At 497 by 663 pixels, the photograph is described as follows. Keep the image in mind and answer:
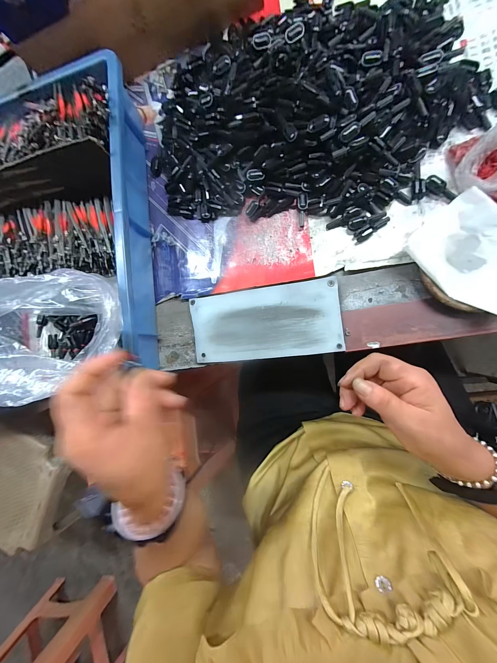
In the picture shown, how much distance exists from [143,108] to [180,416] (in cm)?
58.1

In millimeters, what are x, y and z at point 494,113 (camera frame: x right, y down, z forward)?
(284, -251, 276)

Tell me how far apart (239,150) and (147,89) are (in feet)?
0.721

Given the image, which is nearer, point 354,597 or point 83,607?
point 354,597

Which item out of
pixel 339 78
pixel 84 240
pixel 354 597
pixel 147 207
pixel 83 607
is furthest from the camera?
pixel 83 607

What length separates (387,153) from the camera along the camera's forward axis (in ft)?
0.899

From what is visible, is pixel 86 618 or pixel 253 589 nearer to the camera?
pixel 253 589

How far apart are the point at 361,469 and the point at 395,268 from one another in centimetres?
24.4

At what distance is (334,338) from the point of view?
29.5 centimetres

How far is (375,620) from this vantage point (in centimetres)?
16.9

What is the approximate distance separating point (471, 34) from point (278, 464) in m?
0.613

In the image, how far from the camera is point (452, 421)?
8.48 inches

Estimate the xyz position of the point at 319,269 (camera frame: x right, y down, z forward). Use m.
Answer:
(0.091, -0.079, 0.307)

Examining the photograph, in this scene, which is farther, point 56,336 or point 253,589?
point 56,336

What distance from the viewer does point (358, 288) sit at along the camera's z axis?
0.985 ft

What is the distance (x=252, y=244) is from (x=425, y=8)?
0.340 meters

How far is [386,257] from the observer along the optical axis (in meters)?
0.293

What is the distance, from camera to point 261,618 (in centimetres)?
19.4

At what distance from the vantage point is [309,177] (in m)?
0.298

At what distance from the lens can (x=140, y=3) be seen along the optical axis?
31.1cm

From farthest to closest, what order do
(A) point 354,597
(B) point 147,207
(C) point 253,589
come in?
(B) point 147,207 → (C) point 253,589 → (A) point 354,597

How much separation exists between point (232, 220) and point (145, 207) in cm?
13.3

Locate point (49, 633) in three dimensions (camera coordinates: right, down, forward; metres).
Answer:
(-0.923, 1.402, 1.113)
